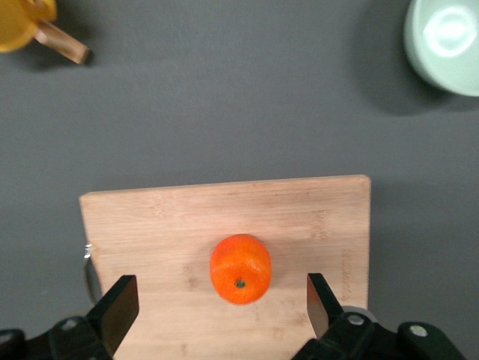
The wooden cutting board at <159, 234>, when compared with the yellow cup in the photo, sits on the right.
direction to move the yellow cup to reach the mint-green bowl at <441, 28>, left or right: right
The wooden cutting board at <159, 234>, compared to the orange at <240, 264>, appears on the left side in the image.
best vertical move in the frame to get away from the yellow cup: down
